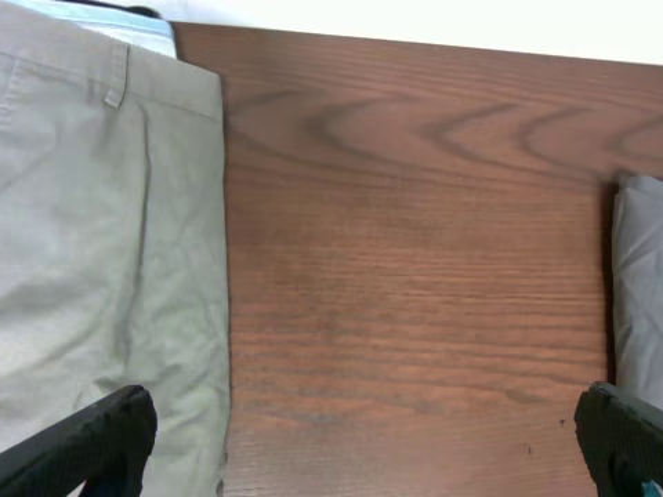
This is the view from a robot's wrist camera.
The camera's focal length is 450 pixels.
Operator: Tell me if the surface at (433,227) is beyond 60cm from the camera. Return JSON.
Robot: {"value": false}
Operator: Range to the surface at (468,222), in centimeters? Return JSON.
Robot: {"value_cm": 40.1}
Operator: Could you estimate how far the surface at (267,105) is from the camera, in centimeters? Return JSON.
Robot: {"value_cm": 40.9}
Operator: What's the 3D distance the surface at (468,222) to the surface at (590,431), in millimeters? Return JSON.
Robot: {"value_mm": 328}
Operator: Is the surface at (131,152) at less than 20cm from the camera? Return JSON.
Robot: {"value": false}
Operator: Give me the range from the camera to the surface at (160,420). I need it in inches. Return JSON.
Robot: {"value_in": 12.0}
